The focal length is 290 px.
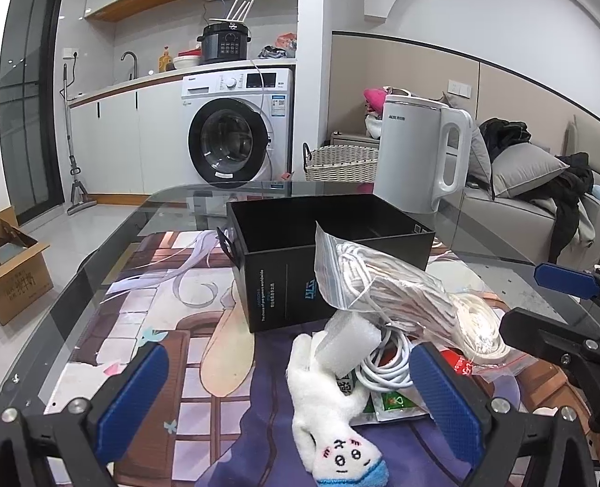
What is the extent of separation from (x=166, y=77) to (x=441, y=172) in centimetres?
162.4

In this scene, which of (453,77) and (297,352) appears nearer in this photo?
(297,352)

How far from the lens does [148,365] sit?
0.083 m

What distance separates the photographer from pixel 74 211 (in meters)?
1.726

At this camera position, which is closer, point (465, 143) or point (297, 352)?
point (297, 352)

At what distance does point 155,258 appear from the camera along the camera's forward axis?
32.7 centimetres

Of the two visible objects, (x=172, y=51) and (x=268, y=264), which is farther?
(x=172, y=51)

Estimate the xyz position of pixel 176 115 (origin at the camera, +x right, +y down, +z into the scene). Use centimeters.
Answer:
(-72.3, -77.4, 147.3)

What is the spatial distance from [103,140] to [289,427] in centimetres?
222.6

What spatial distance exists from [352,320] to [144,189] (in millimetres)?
1990

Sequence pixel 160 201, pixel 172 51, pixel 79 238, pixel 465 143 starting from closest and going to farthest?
pixel 465 143
pixel 160 201
pixel 79 238
pixel 172 51

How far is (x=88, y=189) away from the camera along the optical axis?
72.05 inches

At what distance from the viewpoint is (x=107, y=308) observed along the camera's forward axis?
236 mm

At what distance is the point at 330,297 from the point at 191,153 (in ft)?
5.016

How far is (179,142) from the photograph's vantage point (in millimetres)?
1551

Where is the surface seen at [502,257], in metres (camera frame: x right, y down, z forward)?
(0.336, 0.017, 0.391)

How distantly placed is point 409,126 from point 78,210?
232.5 cm

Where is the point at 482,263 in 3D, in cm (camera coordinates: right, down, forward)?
(27.4, 2.5, 36.6)

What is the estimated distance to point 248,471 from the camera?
0.121 m

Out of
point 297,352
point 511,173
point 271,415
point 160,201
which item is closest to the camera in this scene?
point 271,415

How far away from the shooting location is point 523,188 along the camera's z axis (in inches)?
44.04

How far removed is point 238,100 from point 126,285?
4.086 feet

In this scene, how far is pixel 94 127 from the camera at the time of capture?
1.594 meters
